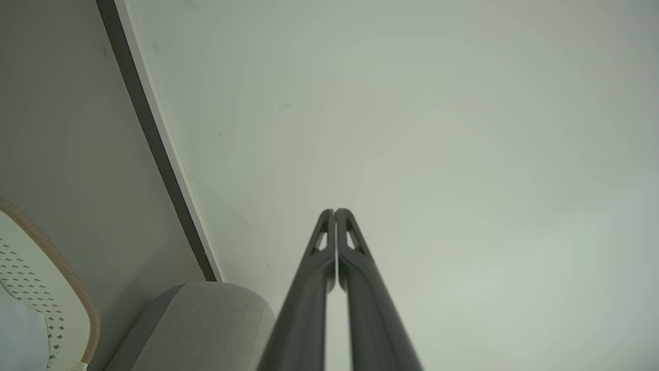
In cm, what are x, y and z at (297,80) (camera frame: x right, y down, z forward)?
(-7.1, -26.7, 56.8)

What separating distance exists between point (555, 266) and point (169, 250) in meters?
1.325

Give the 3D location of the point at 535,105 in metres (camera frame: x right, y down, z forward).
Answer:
(0.489, -0.220, 0.575)

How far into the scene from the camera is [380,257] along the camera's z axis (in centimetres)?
88.0

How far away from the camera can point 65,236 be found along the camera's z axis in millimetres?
460

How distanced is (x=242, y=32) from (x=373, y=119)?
0.344m

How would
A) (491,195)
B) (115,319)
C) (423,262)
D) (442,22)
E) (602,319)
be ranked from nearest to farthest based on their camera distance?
(442,22), (115,319), (491,195), (423,262), (602,319)

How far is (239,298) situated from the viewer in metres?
0.642

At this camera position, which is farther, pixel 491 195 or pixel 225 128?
pixel 491 195

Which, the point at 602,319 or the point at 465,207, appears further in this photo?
the point at 602,319

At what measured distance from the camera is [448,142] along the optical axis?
640mm

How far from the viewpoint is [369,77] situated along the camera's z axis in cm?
55.8

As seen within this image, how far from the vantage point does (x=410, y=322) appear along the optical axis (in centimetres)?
110.7

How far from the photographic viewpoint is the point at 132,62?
0.551m

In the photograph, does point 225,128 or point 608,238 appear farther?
point 608,238

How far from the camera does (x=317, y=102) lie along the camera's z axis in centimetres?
59.4

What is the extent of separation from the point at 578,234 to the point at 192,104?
4.015ft

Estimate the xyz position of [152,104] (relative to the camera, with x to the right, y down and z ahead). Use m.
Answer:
(-0.432, -0.230, 0.602)

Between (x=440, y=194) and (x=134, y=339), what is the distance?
2.810ft

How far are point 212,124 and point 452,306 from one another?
110.2 centimetres

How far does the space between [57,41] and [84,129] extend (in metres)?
0.161

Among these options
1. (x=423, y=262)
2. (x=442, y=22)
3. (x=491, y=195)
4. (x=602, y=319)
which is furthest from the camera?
(x=602, y=319)

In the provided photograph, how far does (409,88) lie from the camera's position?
0.570 m
